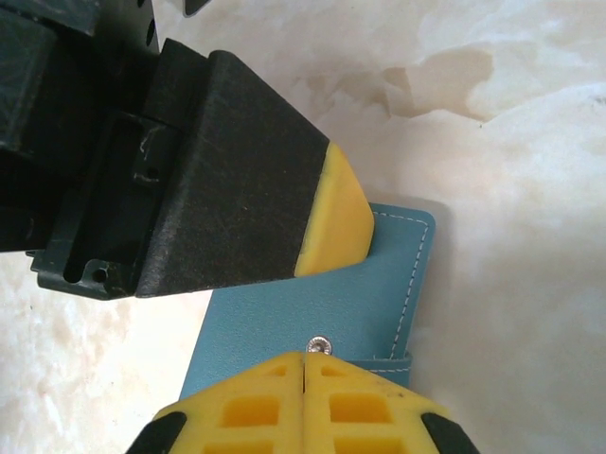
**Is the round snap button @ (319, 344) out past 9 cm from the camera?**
Yes

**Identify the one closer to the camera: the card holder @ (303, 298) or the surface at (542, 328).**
The surface at (542, 328)

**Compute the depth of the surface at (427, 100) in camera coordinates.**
Roughly 13.6 cm

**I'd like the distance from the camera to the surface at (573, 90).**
Roughly 11.3 cm

